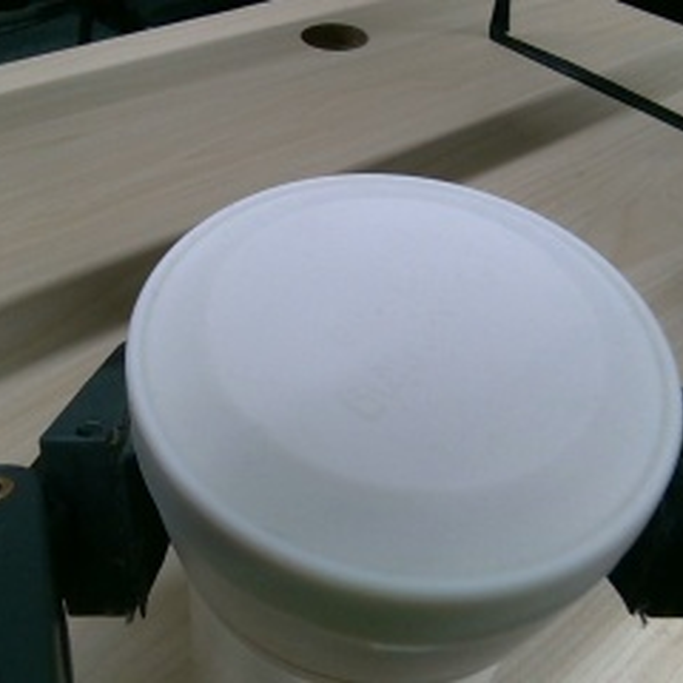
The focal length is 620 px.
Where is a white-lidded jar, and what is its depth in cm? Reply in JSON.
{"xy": [399, 414], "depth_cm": 6.6}
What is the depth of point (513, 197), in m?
0.320
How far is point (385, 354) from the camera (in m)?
0.072
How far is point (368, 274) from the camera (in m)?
0.080
